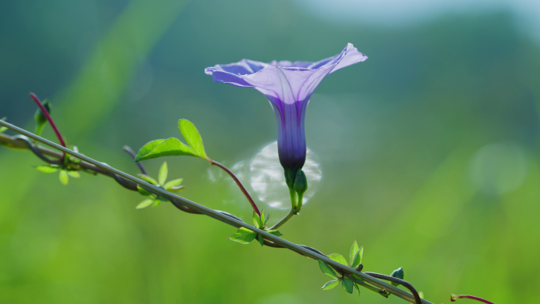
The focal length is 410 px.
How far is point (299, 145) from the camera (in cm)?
15.5
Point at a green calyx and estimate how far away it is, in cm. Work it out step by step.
Location: (296, 187)
Opposite edges: (294, 170), (298, 212)
Span in pixels = √((298 - 294)² + (212 - 170)²) = 42 px
True span ≈ 1.5 cm
Distance = focal length · true span / span in pixels = 410 · 1.5 / 42 = 14.6 cm
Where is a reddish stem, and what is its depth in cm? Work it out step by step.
Location: (50, 122)
Opposite edges: (33, 93), (65, 157)
Span in pixels = √((65 - 33)² + (157 - 93)²) = 72 px
True span ≈ 2.9 cm
Distance = focal length · true span / span in pixels = 410 · 2.9 / 72 = 16.5 cm
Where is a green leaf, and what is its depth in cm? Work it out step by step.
Location: (164, 149)
Opposite edges: (139, 152), (190, 148)
Span in pixels = √((190 - 139)² + (152 - 148)²) = 51 px
True span ≈ 1.7 cm
Distance = focal length · true span / span in pixels = 410 · 1.7 / 51 = 13.7 cm
